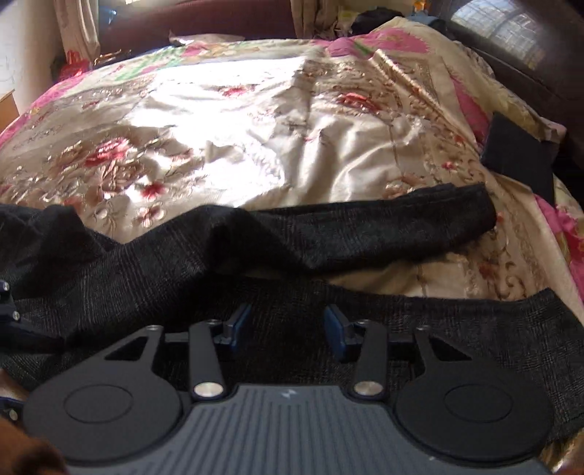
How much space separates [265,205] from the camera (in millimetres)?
275

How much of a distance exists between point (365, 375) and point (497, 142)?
49.6 cm

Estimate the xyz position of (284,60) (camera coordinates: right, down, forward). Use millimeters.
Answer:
(-10, -510, 626)

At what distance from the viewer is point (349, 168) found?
33.5cm

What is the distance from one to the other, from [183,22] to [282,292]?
2.254 meters

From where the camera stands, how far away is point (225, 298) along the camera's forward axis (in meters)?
0.199

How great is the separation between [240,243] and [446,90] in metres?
0.528

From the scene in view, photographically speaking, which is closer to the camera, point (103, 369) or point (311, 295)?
point (103, 369)

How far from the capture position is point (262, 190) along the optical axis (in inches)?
11.36

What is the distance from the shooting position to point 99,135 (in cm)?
41.3

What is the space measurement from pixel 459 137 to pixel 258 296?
1.349 feet

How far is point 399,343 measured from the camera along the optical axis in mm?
83

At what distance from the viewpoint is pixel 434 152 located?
0.344 m

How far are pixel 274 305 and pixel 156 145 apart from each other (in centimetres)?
33.6

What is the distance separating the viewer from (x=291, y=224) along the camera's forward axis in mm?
233

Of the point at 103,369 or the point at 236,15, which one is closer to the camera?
the point at 103,369

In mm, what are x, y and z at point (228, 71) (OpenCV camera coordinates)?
(-157, -458, 597)

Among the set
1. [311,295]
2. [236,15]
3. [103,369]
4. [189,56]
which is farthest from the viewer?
[236,15]

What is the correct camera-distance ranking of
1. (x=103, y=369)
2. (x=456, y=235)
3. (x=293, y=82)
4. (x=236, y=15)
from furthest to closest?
(x=236, y=15), (x=293, y=82), (x=456, y=235), (x=103, y=369)

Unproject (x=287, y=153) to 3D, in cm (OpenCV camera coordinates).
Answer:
(-0.1, -12.3, 35.1)

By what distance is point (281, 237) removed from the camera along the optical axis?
8.64 inches

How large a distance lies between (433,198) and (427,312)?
0.128 meters

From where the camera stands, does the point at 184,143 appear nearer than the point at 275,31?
Yes
